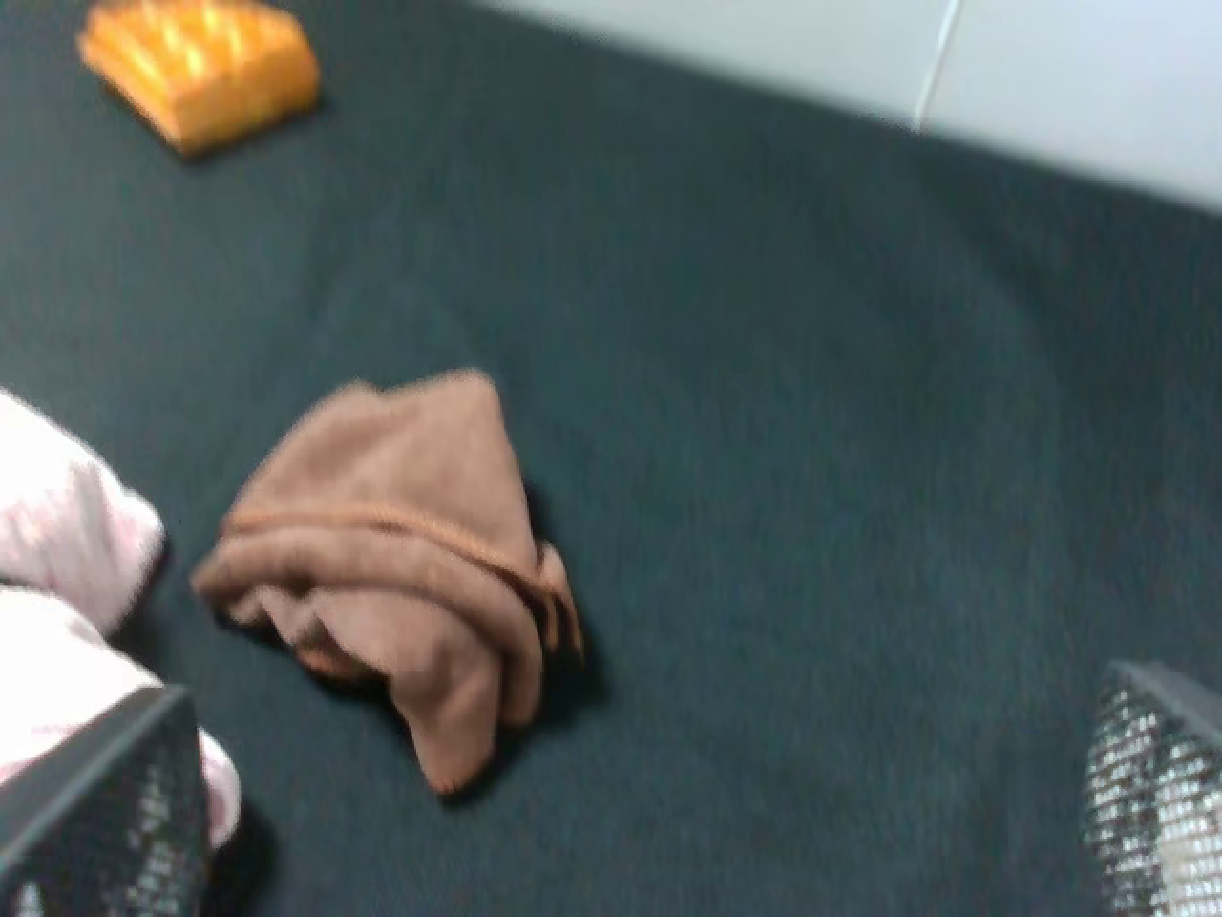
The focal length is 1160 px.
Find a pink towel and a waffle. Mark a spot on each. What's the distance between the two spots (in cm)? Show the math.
Pink towel: at (58, 574), depth ≈ 37.1 cm
Waffle: at (195, 69), depth ≈ 56.0 cm
Offset across the image ≈ 22.3 cm
Depth offset = 56.0 - 37.1 = 18.9 cm
Total distance = sqrt(offset across the image^2 + depth offset^2) = sqrt(22.3^2 + 18.9^2) = 29.2 cm
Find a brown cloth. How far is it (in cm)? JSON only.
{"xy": [390, 545], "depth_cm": 38.0}
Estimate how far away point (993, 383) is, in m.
0.518
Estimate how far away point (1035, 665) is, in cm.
43.1
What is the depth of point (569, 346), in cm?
51.0
